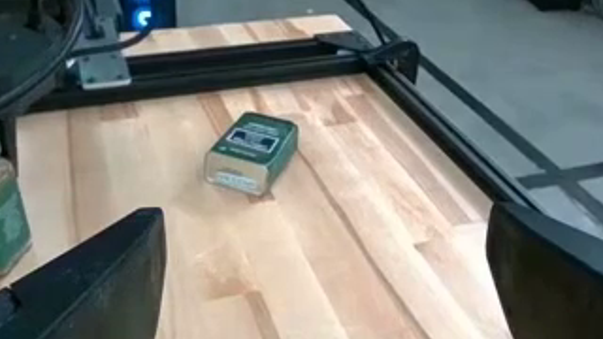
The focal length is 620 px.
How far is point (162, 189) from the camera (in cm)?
53.8
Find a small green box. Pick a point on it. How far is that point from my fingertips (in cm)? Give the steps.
Where the fingertips would meet: pixel (343, 241), depth ≈ 10.9 cm
Small green box: pixel (251, 155), depth ≈ 53.4 cm
Ahead = object depth − fingertip depth = 53.4 − 10.9 = 42.5 cm
Right of the fingertips ≈ -3.8 cm
Down from the fingertips ≈ -0.2 cm
Straight-line distance = √(ahead² + right² + down²) = √(42.5² + (-3.8)² + (-0.2)²) = 42.7 cm
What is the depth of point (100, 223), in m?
0.496
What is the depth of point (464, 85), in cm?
263.7
